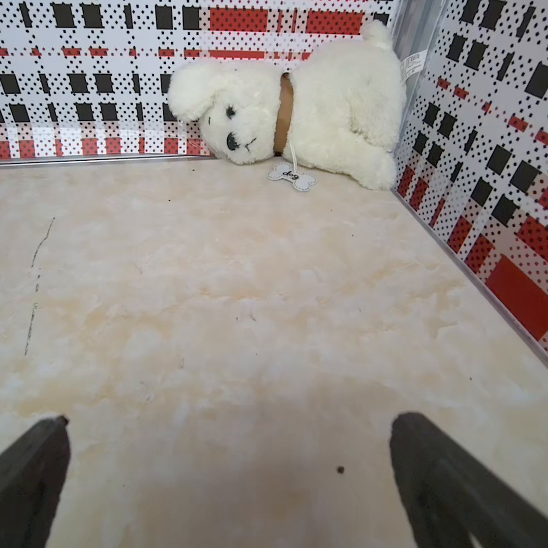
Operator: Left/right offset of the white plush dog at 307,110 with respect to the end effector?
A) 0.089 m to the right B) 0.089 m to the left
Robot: A
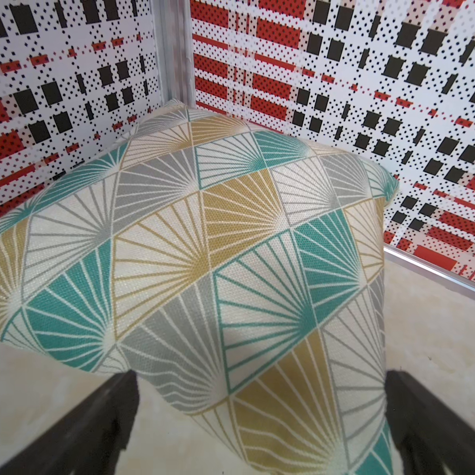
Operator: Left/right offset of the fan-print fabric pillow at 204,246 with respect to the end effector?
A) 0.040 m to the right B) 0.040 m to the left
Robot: B
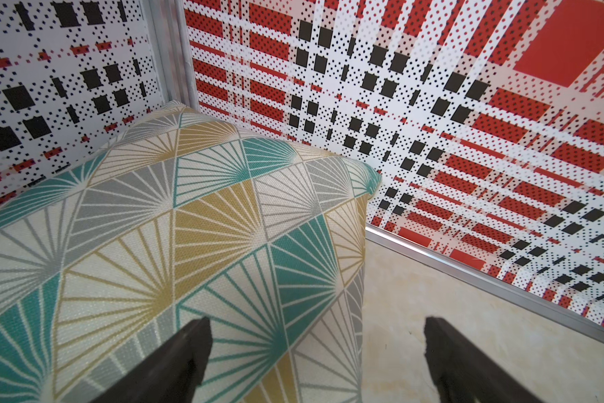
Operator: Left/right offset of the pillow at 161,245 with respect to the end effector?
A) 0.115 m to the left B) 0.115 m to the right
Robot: A
